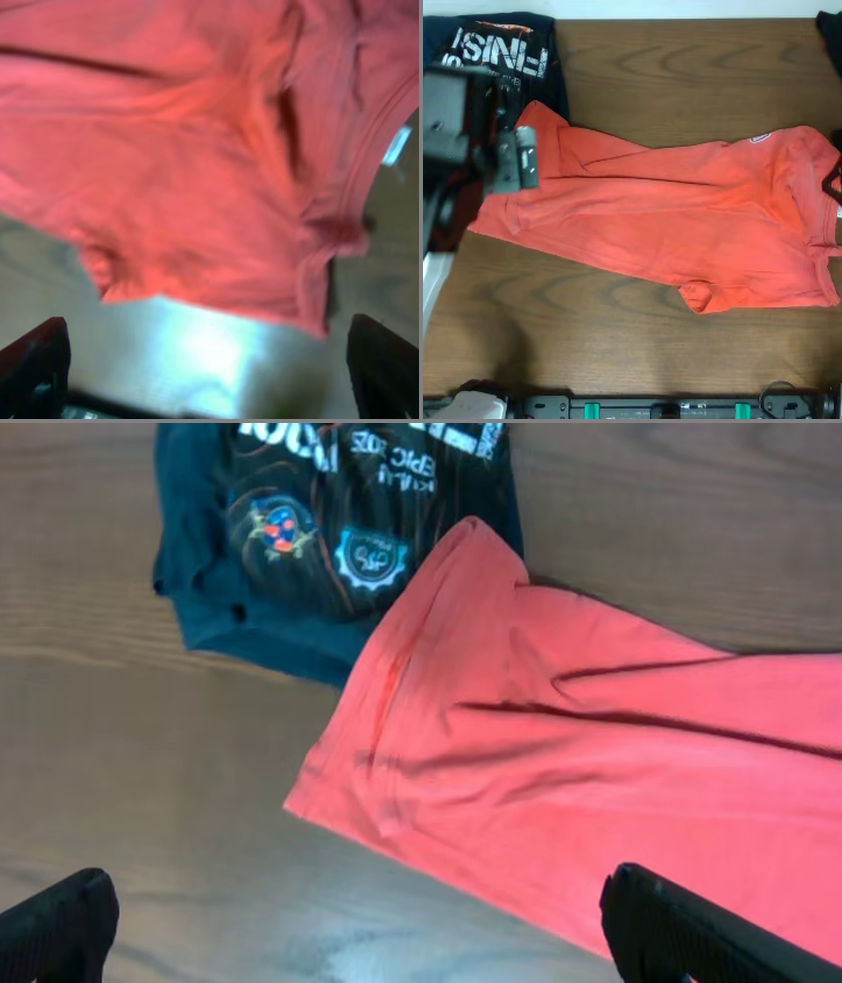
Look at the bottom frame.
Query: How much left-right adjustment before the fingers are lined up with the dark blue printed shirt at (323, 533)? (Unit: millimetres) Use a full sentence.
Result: Laterally, the dark blue printed shirt at (323, 533) lies away from the gripper tips by 25 mm to the left.
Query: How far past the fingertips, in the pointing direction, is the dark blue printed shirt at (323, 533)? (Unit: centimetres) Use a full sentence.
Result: In the gripper's forward direction, the gap from the tips to the dark blue printed shirt at (323, 533) measures 29.6 cm.
